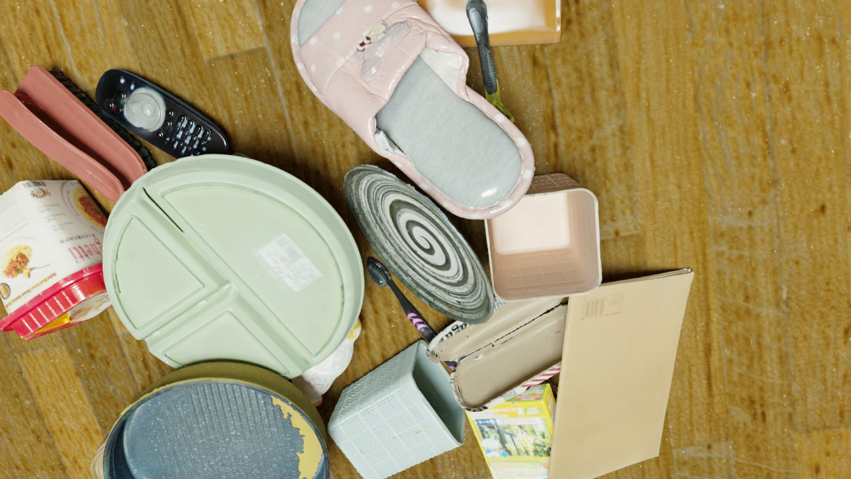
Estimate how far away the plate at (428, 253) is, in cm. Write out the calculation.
Edge pixels: (355, 167), (481, 323)
Real size ≈ 17.9 cm
Apparent size = √((481 − 355)² + (323 − 167)²) = 201 px
Focal length ≈ 610 px
Depth = focal length × real size ÷ apparent size = 610 × 17.9 ÷ 201 = 54.3 cm
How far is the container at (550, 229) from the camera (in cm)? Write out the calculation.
Edge pixels: (543, 174), (543, 297)
Real size ≈ 11.0 cm
Apparent size = 297 − 174 = 123 px
Depth = focal length × real size ÷ apparent size = 610 × 11.0 ÷ 123 = 54.6 cm
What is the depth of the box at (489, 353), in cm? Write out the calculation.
Edge pixels: (430, 358), (566, 305)
Real size ≈ 14.2 cm
Apparent size = √((566 − 430)² + (358 − 305)²) = 146 px
Depth = focal length × real size ÷ apparent size = 610 × 14.2 ÷ 146 = 59.3 cm
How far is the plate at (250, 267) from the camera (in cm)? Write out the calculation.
Edge pixels: (103, 270), (364, 270)
Real size ≈ 22.7 cm
Apparent size = 364 − 103 = 261 px
Depth = focal length × real size ÷ apparent size = 610 × 22.7 ÷ 261 = 53.1 cm
